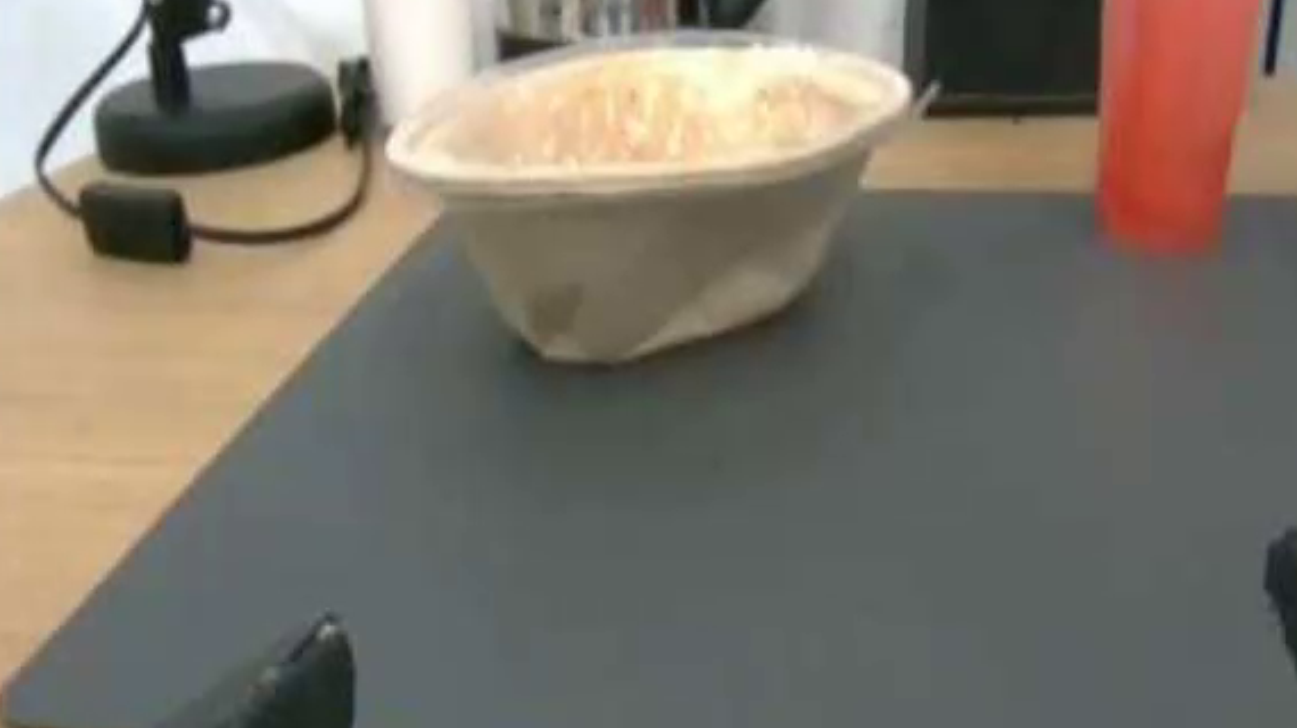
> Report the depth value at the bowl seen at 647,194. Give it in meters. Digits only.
0.370
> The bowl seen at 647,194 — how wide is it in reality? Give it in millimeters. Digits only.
166
